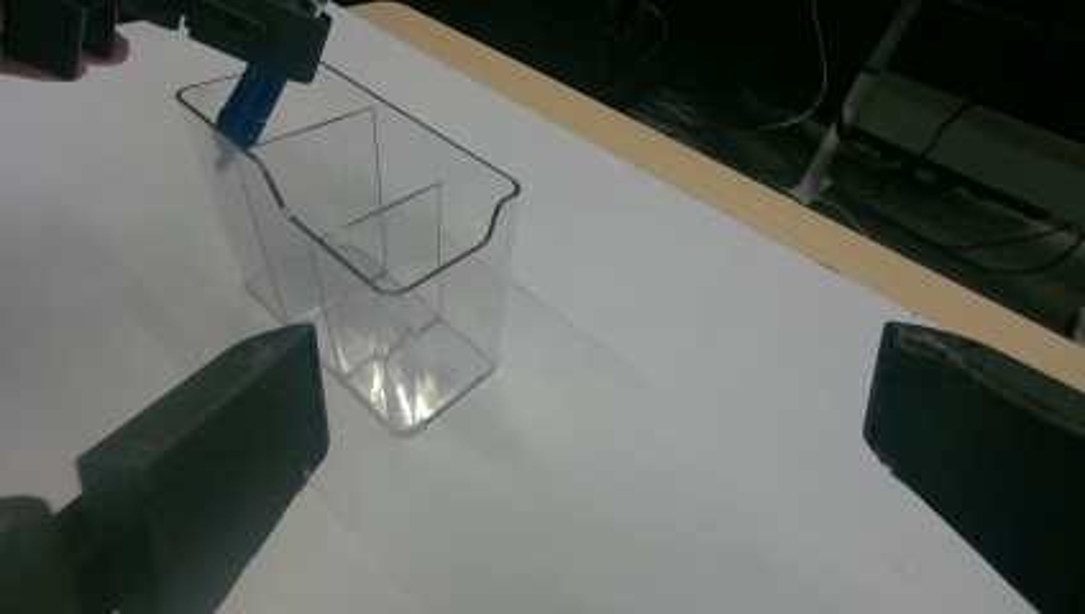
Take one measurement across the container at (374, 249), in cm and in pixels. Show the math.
Real size ~ 15.0 cm
Edge pixels: (225, 80), (495, 350)
Size in pixels = sqrt((495 - 225)**2 + (350 - 80)**2) = 382 px
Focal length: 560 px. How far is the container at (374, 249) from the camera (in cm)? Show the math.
Distance = focal length * real size / size in pixels = 560 * 15.0 / 382 = 22.0 cm
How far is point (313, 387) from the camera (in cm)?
8.1
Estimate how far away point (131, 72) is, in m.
0.40
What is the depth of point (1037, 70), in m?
1.30
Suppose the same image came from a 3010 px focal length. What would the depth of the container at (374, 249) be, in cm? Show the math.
Distance = focal length * real size / size in pixels = 3010 * 15.0 / 382 = 118.2 cm
